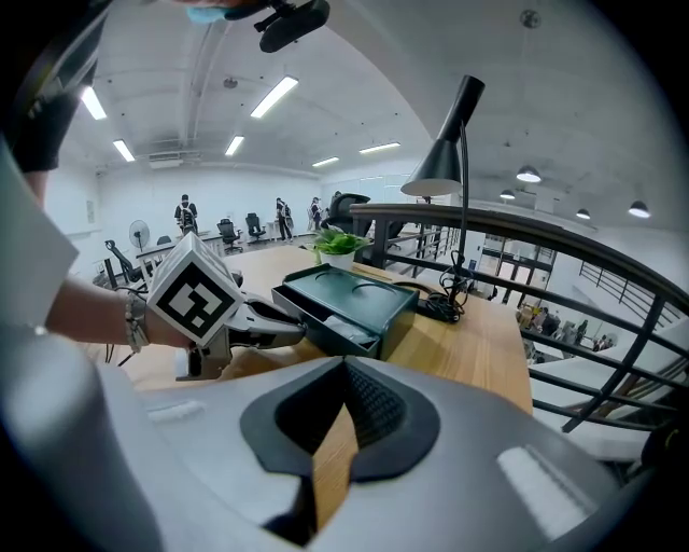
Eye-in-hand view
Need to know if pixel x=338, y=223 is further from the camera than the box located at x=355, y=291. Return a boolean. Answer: true
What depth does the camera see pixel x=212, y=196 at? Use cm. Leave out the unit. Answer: 398.8
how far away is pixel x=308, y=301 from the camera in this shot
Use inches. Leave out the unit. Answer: 11.3
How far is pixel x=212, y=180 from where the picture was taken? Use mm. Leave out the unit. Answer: 3831
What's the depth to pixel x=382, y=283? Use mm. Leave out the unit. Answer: 336
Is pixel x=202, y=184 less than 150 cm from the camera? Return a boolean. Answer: false
